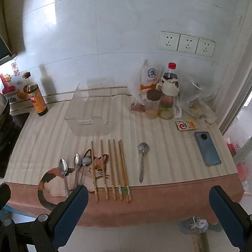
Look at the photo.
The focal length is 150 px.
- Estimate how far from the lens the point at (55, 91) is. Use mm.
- Maybe 712 millimetres.
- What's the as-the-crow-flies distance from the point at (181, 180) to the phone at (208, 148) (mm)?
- Around 180 millimetres, point to point.
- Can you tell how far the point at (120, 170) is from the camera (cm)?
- The camera is 46.7 centimetres from the point at (120, 170).
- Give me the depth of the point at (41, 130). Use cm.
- Depth: 60.9 centimetres.
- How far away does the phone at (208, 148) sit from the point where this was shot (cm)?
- Roughly 49.5 centimetres.
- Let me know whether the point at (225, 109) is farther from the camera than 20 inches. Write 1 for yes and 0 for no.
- 1
